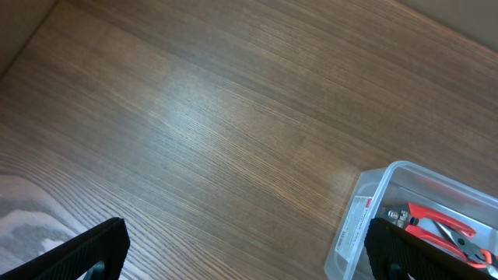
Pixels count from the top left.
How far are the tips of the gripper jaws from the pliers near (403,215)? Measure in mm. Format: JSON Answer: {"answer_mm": 350}
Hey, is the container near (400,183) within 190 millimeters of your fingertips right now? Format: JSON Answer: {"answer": false}
